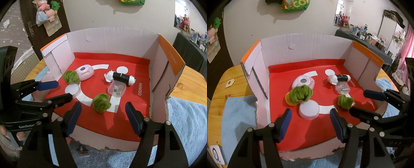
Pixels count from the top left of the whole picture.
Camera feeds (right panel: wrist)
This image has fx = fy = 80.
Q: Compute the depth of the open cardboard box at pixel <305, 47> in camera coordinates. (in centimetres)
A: About 18.8cm.
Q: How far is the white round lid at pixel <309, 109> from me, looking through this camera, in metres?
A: That's 0.140m.
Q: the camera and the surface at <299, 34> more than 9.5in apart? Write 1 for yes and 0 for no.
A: 0
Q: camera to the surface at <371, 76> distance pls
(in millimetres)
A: Approximately 173mm.
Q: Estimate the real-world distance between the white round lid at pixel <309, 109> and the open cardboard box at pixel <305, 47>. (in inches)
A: Roughly 6.0in.
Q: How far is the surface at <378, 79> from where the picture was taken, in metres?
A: I'd estimate 0.262m.
